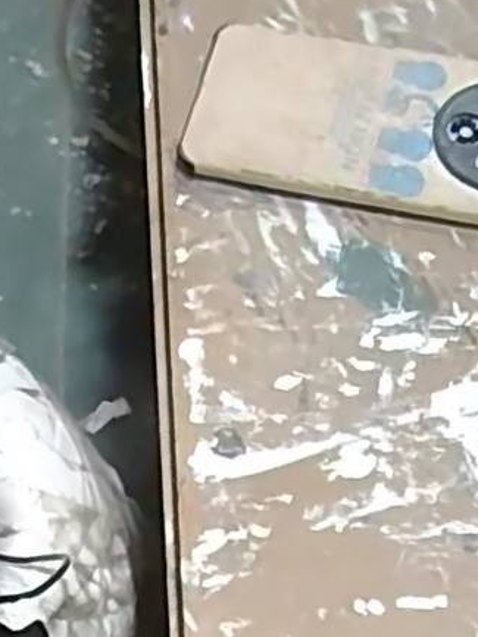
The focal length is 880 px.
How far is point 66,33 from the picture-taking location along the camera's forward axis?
1473mm

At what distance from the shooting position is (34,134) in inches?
54.13

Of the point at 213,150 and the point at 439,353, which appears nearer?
the point at 439,353

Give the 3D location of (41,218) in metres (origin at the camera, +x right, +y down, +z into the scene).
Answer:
(-0.293, -0.148, 1.321)

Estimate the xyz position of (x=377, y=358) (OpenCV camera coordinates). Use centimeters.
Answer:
(5.3, 1.5, 34.1)

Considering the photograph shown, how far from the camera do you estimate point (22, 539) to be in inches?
19.25

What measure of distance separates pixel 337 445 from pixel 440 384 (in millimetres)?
46

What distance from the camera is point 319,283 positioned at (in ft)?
1.168

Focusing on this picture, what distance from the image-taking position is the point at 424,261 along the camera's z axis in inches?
14.04

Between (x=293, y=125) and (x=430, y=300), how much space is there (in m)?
0.095

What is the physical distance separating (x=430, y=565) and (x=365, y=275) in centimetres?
11.6

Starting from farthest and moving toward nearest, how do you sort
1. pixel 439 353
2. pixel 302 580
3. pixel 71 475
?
pixel 71 475 > pixel 439 353 > pixel 302 580

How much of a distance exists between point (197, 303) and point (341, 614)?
0.131m

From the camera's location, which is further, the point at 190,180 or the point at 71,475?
the point at 71,475

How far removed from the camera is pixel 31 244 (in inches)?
51.49

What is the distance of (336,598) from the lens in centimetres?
30.4

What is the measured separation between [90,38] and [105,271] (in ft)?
1.472

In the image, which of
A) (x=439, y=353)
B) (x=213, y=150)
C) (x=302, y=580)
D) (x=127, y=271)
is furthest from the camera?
(x=127, y=271)

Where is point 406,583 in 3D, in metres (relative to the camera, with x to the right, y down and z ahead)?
(0.058, 0.092, 0.304)

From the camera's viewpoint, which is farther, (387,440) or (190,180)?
(190,180)

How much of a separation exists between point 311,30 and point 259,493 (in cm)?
21.3

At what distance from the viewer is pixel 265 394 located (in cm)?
33.6

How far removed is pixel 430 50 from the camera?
39.6cm
